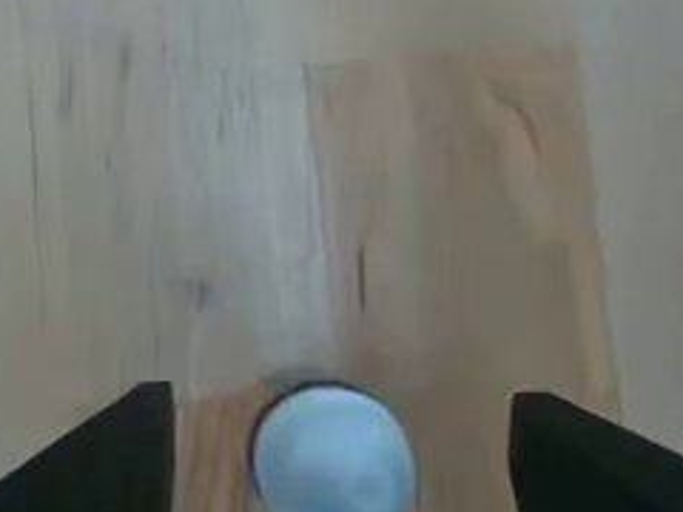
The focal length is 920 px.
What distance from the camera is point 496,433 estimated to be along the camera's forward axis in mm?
141

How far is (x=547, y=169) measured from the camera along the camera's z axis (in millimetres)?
145

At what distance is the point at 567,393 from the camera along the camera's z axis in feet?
0.471

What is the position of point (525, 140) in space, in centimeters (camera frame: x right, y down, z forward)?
(2.8, -1.8, 14.5)

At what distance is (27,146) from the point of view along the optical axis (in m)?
0.130

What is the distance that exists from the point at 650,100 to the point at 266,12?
62 millimetres

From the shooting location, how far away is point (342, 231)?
5.45 inches

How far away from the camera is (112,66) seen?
133 mm

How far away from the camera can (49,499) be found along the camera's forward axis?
2.89 inches

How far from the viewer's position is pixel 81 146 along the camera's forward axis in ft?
0.432

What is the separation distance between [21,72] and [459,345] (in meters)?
0.076

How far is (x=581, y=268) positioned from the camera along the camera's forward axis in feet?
0.477

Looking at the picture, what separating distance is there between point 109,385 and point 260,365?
0.072ft

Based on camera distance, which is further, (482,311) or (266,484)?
(482,311)

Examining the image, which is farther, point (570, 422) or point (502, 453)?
point (502, 453)

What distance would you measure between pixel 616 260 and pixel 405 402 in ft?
0.131

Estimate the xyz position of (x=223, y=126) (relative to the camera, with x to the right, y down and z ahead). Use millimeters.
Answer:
(-18, -19, 136)

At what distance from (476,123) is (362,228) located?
2.4cm

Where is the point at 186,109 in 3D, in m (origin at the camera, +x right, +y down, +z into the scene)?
(-0.023, -0.022, 0.135)

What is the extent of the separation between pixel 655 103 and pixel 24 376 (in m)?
0.105
